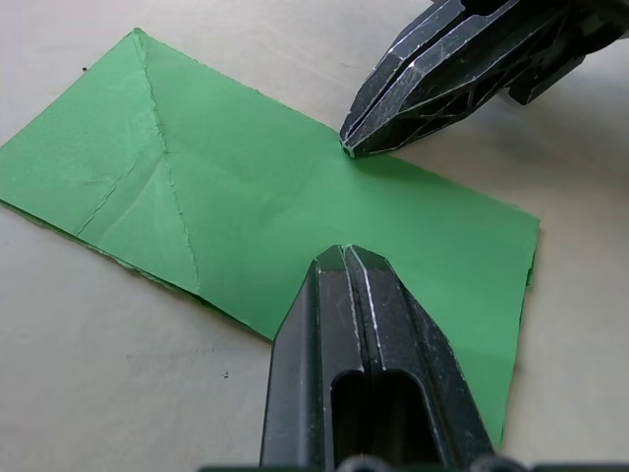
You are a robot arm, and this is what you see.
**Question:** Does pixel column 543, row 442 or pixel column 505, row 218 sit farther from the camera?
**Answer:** pixel column 505, row 218

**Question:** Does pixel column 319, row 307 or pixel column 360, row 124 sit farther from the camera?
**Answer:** pixel column 360, row 124

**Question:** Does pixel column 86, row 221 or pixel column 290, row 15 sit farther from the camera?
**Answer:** pixel column 290, row 15

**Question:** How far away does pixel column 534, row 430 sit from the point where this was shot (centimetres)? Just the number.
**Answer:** 9.3

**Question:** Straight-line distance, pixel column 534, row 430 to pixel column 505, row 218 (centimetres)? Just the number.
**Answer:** 5.9

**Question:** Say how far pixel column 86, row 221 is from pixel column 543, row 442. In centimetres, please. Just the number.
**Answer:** 12.4

